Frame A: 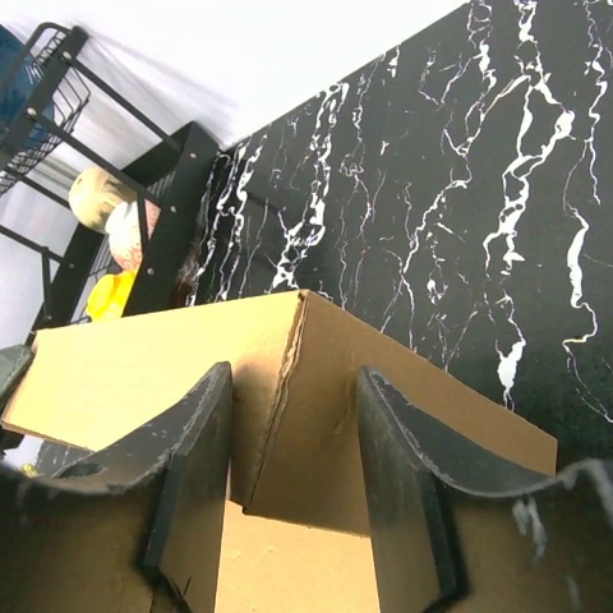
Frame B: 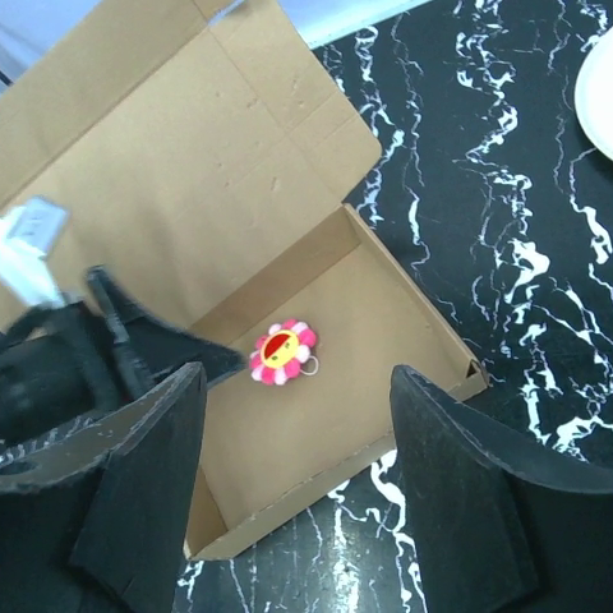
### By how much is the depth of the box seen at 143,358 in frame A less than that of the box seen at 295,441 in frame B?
9.6 inches

